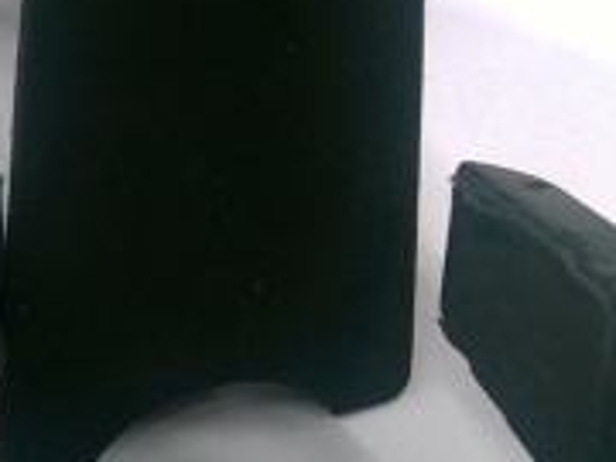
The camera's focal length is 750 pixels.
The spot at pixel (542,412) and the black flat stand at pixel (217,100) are 0.05 m apart.
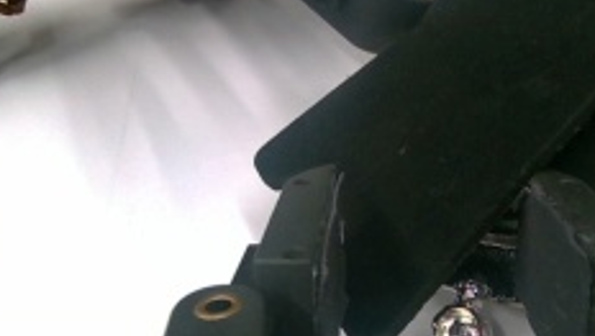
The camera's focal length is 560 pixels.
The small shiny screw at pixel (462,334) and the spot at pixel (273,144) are 0.07 m apart.
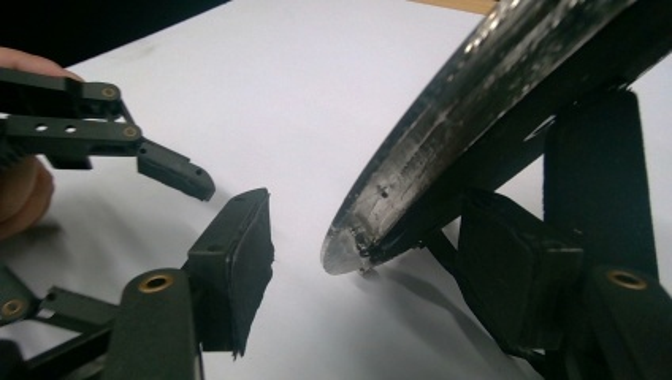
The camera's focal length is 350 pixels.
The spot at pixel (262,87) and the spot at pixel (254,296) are 0.27 m apart.
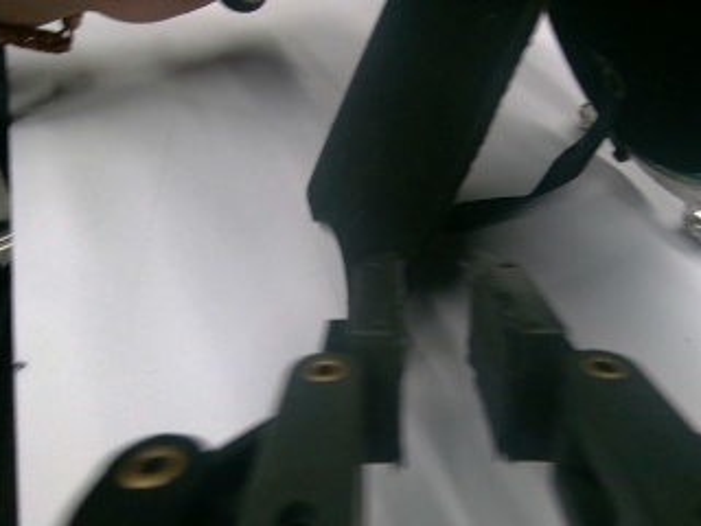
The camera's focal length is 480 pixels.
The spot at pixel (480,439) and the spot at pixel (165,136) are 0.18 m apart.
